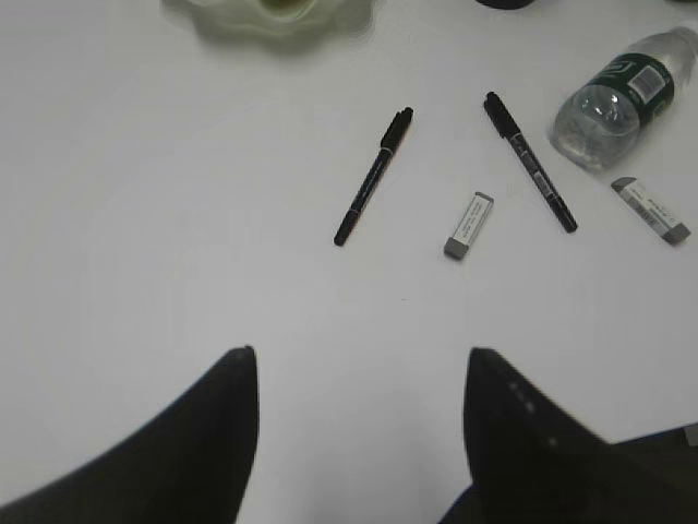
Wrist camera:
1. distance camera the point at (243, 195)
40.4 centimeters
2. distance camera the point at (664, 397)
34.9 centimeters
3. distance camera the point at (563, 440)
8.1 centimeters
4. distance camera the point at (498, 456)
9.6 centimeters
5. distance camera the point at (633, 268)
39.4 centimeters
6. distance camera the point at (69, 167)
40.7 centimeters
